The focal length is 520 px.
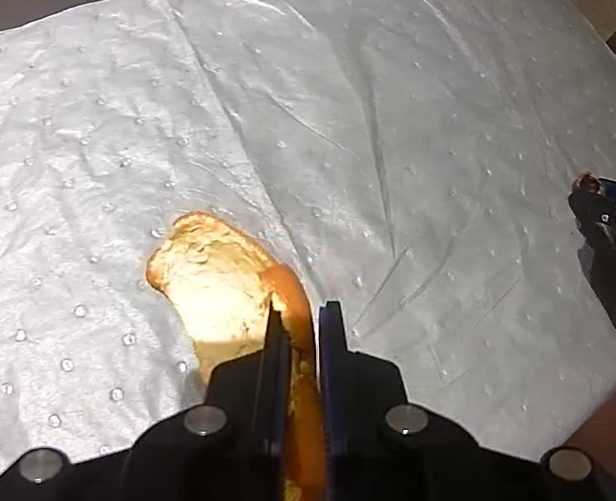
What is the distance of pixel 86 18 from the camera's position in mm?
294

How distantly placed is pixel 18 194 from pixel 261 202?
0.440 ft

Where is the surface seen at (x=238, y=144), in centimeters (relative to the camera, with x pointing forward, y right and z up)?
(28.8, -3.9, 6.0)

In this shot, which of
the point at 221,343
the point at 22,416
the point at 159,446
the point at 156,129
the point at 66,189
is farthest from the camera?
the point at 156,129

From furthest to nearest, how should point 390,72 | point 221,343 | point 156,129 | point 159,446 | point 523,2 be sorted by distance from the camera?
point 523,2, point 390,72, point 156,129, point 221,343, point 159,446

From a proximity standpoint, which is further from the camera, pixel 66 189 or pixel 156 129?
pixel 156 129

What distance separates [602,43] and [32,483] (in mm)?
541

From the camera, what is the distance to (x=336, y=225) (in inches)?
11.25

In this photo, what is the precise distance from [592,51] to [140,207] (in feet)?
1.38

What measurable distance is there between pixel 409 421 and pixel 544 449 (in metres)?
0.24

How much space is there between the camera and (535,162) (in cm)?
34.0

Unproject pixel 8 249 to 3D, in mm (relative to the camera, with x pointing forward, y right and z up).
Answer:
(237, -153, -3)

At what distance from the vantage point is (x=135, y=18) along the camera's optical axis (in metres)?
0.30

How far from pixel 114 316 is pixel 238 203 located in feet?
0.29

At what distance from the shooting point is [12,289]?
0.23m

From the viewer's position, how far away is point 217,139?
287 millimetres

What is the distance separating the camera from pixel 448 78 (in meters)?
0.35

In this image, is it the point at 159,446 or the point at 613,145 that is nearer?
the point at 159,446

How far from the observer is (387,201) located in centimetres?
29.9

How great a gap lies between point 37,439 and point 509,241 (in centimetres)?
28.8

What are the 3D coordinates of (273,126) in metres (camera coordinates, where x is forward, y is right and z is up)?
(0.297, -0.020, 0.072)

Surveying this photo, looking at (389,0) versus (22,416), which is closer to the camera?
(22,416)

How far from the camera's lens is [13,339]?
224 millimetres
